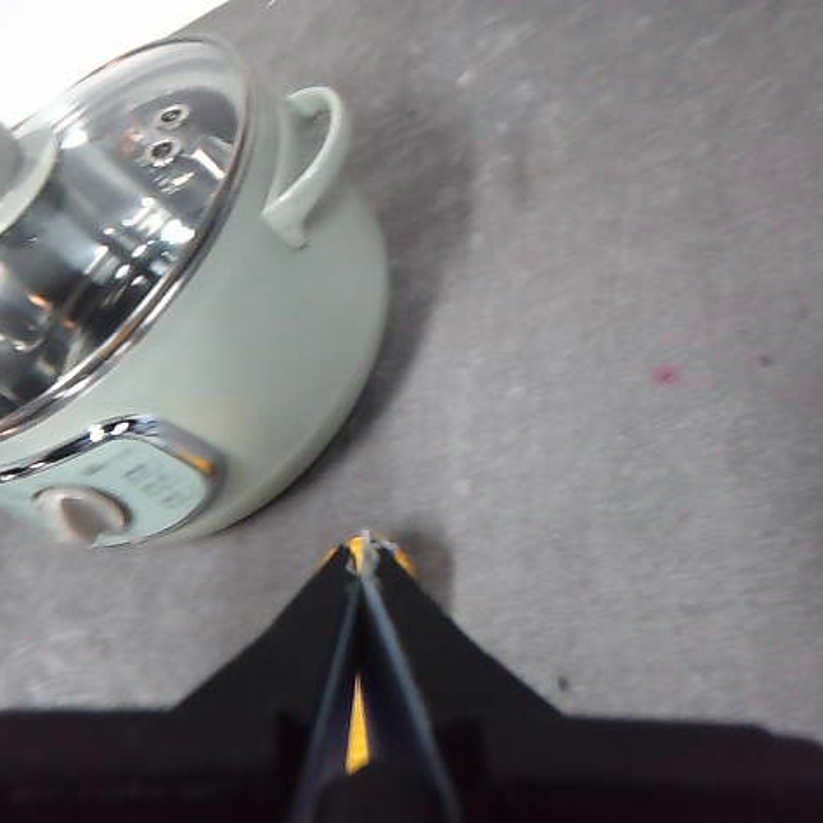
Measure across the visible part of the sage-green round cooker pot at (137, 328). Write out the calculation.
True size: about 24.7 cm
Opposite edges: (99, 545), (188, 40)
Size in the image = sqrt((188 - 99)^2 + (545 - 40)^2) = 513 px
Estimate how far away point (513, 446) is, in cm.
35.2
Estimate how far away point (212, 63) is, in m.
0.36
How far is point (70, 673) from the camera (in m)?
0.43
